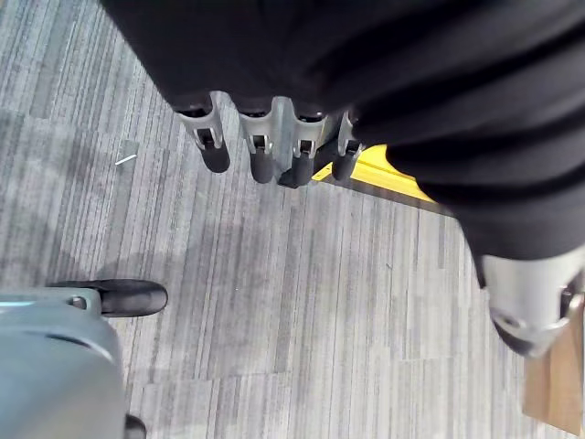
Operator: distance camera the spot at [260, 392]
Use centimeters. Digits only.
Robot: 64.1
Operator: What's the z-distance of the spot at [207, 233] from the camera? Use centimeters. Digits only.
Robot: 60.6
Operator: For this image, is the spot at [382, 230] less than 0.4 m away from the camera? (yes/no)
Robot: no
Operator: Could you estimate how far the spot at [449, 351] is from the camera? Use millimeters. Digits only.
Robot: 900
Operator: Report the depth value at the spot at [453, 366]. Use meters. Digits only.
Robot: 0.904
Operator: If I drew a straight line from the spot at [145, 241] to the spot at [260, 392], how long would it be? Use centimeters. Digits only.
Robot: 40.9
